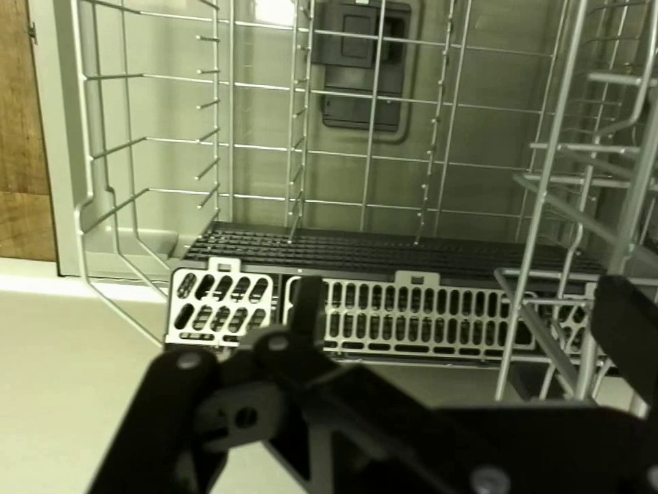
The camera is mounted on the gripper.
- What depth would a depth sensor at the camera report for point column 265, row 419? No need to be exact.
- Point column 265, row 419 sits 5 in from the camera.
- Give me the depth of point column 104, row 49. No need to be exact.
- Point column 104, row 49 is at a depth of 23 in.
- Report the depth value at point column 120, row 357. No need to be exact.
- Looking through the camera, point column 120, row 357 is about 27 in away.
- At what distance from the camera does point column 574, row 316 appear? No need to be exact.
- From the viewpoint of this photo, point column 574, row 316 is 18 in away.
